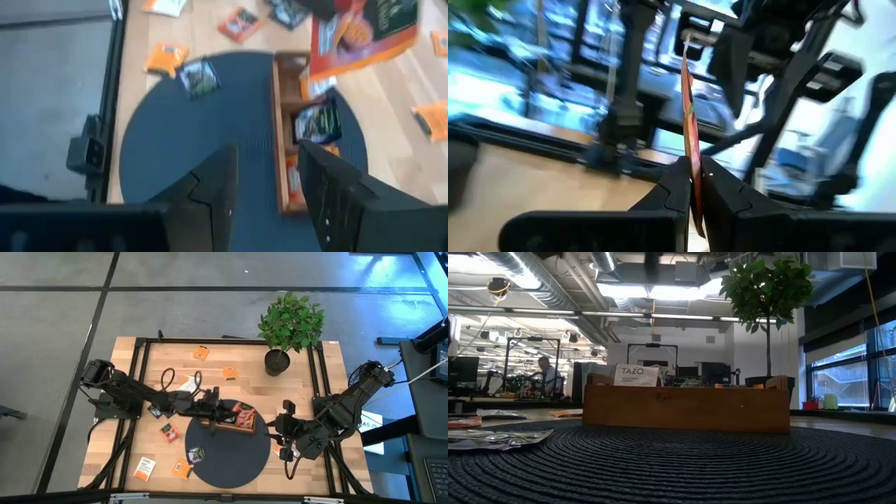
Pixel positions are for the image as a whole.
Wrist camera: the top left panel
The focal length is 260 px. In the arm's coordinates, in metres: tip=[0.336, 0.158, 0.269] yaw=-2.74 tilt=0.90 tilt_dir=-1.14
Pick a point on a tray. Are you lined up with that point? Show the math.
Tray: pixel (290, 138)
Spot straight below the gripper: (262, 228)
Offset right in the image ≈ 0.046 m
Offset up in the image ≈ 0.131 m
Image right, in the arm's axes = (cos(yaw), sin(yaw)) = (cos(-2.74), sin(-2.74)) = (-0.920, -0.391)
Image up, in the arm's axes = (-sin(yaw), cos(yaw)) = (0.391, -0.920)
Move = offset right * image right + offset up * image up = 0.046 * (-0.920, -0.391) + 0.131 * (0.391, -0.920) = (0.009, -0.139) m
Goal = tip + move = (0.336, 0.158) + (0.009, -0.139) = (0.345, 0.019) m
Length of the move = sqrt(0.009^2 + (-0.139)^2) = 0.139 m
Lined up (within 0.02 m)? 0.139 >= 0.02, so no
